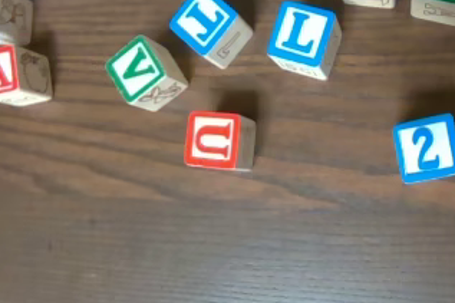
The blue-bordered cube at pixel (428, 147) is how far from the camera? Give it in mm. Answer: 229
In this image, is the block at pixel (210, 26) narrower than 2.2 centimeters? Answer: No.
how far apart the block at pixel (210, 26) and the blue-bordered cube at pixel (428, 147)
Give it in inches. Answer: 5.2
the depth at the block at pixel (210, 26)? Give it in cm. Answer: 25.3
